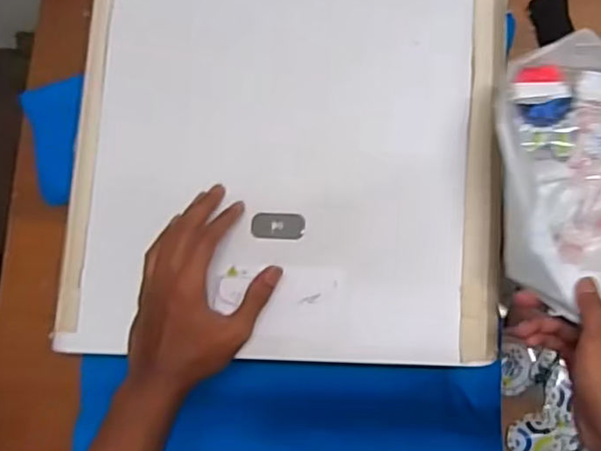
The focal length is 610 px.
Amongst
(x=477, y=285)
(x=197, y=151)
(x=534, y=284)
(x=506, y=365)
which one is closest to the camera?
(x=534, y=284)

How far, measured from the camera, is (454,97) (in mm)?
566

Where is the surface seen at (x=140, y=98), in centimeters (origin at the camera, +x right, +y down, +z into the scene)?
(-14.4, -12.2, 63.2)

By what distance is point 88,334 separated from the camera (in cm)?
61.2

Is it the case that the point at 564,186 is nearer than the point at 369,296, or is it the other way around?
the point at 564,186

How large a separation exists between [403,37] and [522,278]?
0.261 metres

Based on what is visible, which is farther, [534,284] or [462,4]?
[462,4]

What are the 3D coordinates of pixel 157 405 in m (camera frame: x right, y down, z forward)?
(-0.105, 0.139, 0.515)

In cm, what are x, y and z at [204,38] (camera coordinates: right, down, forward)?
(-8.6, -18.3, 63.1)

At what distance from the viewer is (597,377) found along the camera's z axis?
0.428 metres

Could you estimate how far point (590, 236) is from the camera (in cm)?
49.6

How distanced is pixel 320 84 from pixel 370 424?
0.378 meters

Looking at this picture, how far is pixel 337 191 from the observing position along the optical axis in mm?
580

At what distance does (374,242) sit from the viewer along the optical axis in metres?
0.567

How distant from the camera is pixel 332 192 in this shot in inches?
22.86

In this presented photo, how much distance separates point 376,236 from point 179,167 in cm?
19.5

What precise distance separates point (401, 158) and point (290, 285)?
0.510ft

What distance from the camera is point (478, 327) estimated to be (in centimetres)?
54.0

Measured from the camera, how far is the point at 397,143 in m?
0.573

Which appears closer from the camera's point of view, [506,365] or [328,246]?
[328,246]

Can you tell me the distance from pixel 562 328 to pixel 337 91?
0.304 metres

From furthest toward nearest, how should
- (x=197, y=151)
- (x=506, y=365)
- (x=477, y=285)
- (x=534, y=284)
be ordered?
1. (x=506, y=365)
2. (x=197, y=151)
3. (x=477, y=285)
4. (x=534, y=284)

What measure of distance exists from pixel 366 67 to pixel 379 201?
132mm
